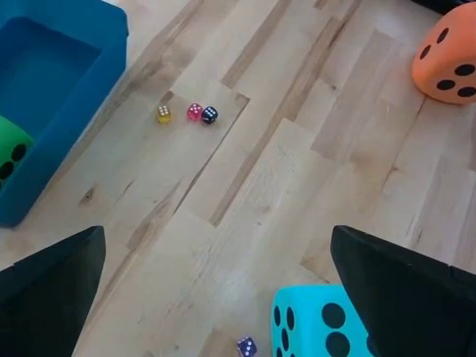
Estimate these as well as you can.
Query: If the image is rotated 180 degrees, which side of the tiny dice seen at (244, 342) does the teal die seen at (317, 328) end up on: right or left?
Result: left
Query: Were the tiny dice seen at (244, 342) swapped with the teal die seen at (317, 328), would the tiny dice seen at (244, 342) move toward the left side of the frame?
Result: no
